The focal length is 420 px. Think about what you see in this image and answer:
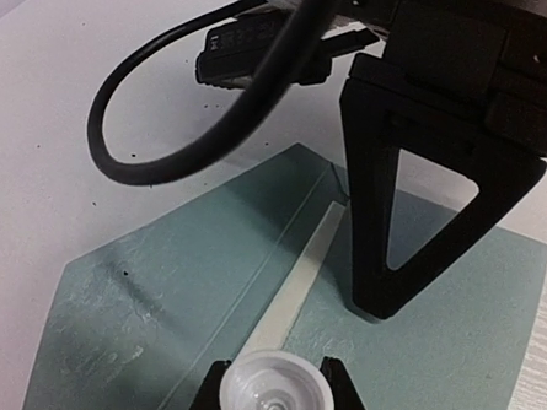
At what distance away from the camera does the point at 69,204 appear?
20.4cm

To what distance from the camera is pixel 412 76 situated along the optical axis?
0.106m

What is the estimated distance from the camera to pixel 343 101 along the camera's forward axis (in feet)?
0.405

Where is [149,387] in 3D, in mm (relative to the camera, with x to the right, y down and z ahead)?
(-47, 71, 146)

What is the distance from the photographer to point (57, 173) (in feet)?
0.715

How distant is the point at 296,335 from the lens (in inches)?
6.03

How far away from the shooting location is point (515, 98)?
0.268 ft

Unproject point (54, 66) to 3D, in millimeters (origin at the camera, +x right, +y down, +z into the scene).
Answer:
(-175, -106, 288)

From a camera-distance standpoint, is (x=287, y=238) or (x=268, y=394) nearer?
(x=268, y=394)

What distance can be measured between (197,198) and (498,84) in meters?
0.145

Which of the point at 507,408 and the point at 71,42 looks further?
the point at 71,42

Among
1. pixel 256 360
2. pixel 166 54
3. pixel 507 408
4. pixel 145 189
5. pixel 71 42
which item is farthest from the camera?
pixel 71 42

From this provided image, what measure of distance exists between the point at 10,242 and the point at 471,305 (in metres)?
0.223

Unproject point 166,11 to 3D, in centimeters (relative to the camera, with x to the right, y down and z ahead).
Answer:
(-9.0, -15.9, 31.2)

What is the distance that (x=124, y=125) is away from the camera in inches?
9.19

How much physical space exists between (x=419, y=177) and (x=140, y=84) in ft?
0.598

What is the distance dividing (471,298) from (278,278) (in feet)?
0.258

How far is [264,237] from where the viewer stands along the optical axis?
180 mm

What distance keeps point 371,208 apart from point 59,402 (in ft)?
0.475

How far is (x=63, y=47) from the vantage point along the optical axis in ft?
0.995

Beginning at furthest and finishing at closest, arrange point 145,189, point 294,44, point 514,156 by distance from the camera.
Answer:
point 145,189, point 514,156, point 294,44

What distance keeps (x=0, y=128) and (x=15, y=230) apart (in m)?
0.103

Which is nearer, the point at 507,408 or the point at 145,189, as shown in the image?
the point at 507,408
